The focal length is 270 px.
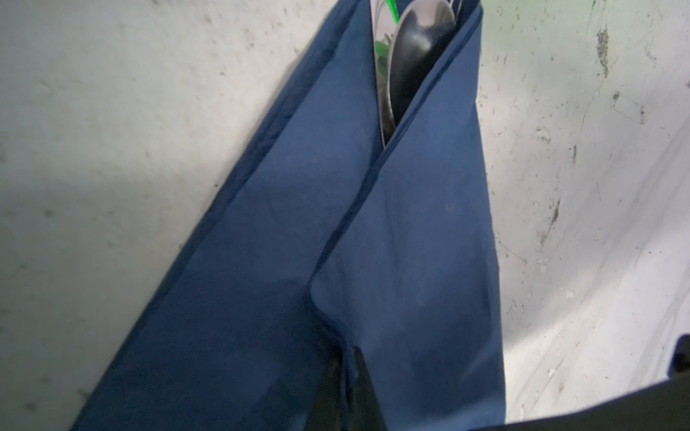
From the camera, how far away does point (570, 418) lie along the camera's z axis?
8.2 cm

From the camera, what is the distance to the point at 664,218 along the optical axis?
23.1cm

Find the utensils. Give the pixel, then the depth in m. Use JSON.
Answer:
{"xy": [420, 44], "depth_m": 0.101}

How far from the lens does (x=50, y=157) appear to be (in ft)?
0.219

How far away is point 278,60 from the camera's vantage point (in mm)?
87

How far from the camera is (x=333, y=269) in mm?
95

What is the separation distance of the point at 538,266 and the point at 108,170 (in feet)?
0.652

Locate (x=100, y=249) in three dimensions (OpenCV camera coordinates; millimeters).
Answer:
(-65, 8, 72)

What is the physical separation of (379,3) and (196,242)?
0.100 metres

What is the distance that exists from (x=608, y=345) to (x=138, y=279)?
0.292m

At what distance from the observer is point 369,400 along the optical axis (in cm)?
7.0

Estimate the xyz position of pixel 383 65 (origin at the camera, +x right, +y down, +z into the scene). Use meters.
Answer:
(0.014, -0.051, 0.098)

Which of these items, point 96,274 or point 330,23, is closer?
point 96,274

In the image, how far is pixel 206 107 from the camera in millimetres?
80

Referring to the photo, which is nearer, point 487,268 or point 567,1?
point 487,268

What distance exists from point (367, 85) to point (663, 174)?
292 millimetres

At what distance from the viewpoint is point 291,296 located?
0.091m

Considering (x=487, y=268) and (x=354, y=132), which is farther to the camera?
(x=487, y=268)
